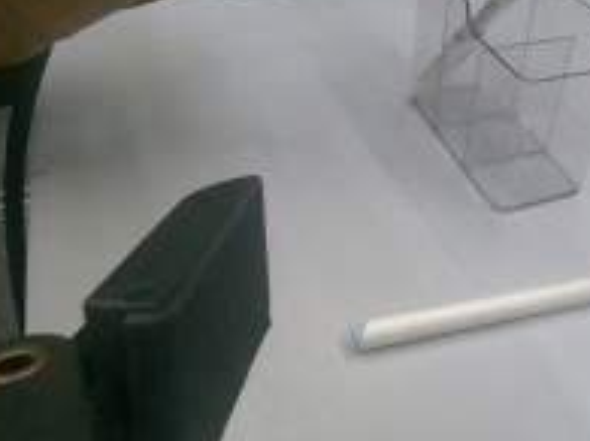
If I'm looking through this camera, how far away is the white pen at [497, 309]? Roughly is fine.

12 in

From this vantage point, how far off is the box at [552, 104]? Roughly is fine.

12 in

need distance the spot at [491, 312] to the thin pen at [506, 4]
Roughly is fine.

7 in

